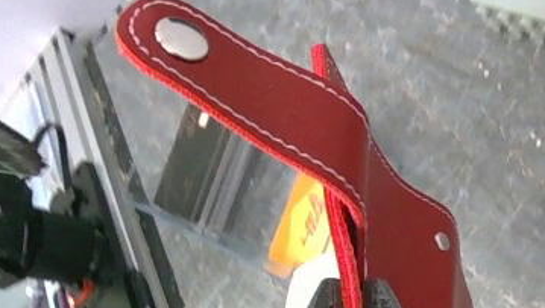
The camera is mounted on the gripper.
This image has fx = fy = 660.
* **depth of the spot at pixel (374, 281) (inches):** 5.3
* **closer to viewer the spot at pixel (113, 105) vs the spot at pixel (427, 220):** spot at pixel (427, 220)
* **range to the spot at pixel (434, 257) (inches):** 6.4
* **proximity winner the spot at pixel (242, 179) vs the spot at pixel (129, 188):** spot at pixel (242, 179)
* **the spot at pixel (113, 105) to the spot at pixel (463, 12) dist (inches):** 15.5
